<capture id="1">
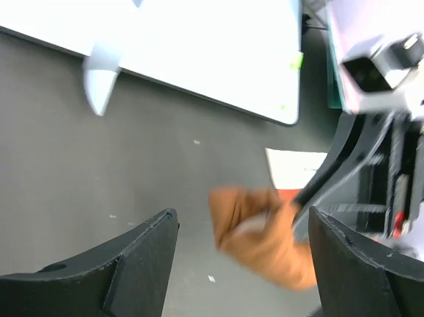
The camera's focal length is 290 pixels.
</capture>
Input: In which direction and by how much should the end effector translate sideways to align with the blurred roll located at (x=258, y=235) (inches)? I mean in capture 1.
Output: 0.4 inches right.
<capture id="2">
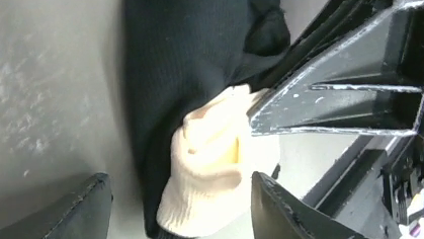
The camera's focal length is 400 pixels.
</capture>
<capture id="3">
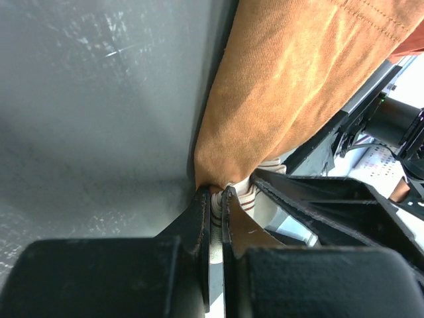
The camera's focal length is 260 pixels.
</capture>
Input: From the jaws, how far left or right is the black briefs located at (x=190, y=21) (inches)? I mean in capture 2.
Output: 0.2 inches right.
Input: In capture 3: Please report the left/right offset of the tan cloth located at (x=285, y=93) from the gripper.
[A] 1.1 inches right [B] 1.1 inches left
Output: A
